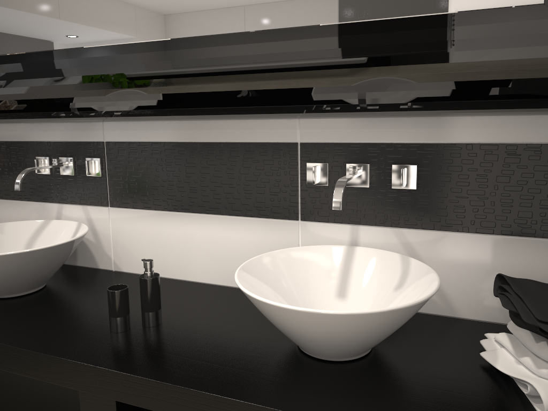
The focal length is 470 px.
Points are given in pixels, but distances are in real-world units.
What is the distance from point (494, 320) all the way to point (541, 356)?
15.2 inches

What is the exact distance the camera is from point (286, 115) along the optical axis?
5.06ft

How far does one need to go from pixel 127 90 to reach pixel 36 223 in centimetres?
86

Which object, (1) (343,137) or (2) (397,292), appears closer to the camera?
(2) (397,292)

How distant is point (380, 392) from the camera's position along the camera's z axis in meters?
1.12

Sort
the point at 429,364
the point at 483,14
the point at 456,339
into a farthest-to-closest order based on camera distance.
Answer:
the point at 456,339
the point at 429,364
the point at 483,14

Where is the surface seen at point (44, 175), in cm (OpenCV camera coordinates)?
(-103, -7, 213)

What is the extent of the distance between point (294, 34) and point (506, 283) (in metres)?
0.94

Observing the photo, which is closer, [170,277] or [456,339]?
[456,339]

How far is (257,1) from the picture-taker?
1353 mm

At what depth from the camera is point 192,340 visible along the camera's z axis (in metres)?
1.40

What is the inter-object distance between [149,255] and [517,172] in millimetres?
1399

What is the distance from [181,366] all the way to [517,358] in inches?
33.6

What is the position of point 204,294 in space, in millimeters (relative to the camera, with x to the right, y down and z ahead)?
(-258, 387, 1763)

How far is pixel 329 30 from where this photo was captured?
129cm

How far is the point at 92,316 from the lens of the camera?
5.19 feet

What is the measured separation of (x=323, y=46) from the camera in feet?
4.29

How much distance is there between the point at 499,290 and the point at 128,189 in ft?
4.64

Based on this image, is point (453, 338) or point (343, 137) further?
point (343, 137)

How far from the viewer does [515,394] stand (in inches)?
43.2

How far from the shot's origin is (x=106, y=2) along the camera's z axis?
155 cm

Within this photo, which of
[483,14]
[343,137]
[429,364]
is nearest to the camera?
[483,14]

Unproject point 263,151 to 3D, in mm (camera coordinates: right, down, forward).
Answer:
(-39, -139, 1700)
